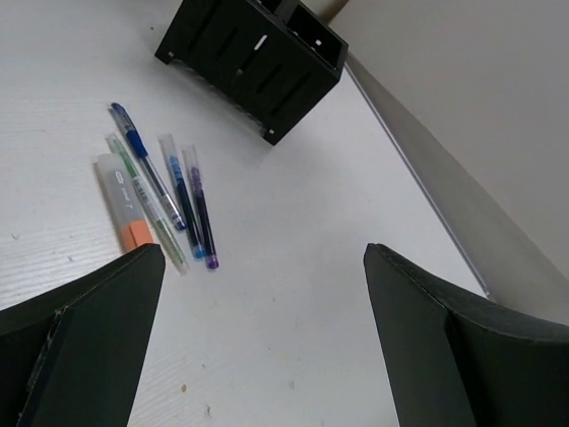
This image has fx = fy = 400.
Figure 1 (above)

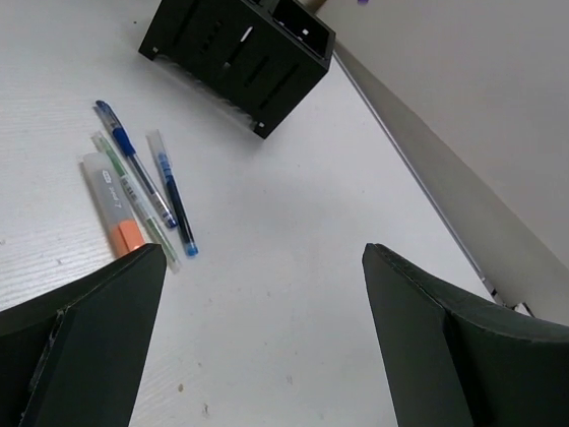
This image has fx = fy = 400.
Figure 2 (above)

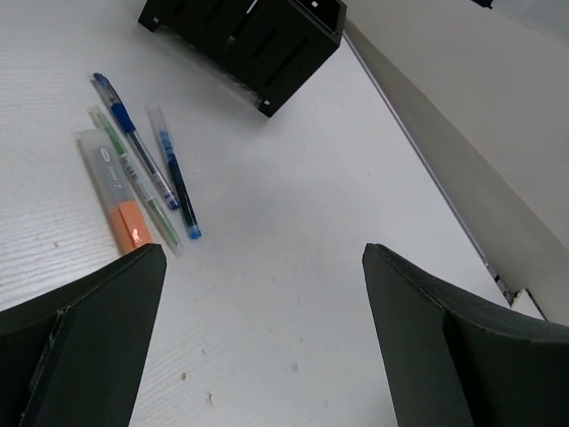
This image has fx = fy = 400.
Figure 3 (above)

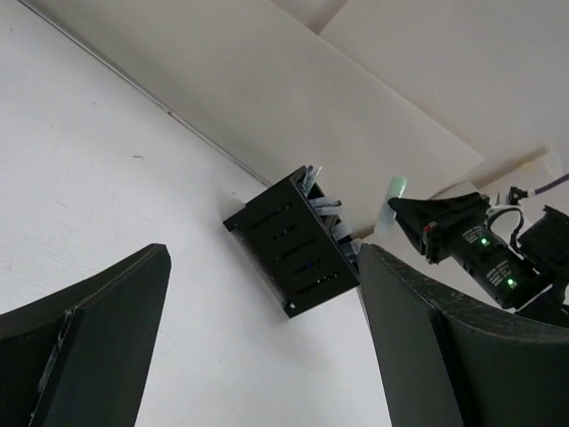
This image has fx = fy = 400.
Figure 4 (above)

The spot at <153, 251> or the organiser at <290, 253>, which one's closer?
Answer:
the spot at <153, 251>
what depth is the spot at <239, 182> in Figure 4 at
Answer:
72.5 centimetres
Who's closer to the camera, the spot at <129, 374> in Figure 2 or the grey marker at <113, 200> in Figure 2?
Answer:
the spot at <129, 374> in Figure 2
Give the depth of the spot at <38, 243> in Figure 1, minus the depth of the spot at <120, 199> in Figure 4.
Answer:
-15.7 centimetres
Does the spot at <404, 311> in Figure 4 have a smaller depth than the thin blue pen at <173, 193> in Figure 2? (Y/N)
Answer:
Y
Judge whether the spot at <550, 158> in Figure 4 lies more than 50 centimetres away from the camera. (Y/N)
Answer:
Y
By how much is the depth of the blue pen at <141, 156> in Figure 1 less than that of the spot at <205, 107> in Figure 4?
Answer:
31.7 centimetres
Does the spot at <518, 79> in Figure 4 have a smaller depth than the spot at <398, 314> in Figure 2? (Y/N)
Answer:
N
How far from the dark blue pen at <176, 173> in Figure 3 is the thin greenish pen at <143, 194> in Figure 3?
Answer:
3.9 centimetres
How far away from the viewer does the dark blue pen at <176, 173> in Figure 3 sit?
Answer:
36.8 centimetres
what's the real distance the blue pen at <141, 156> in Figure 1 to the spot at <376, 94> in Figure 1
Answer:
58.6 centimetres
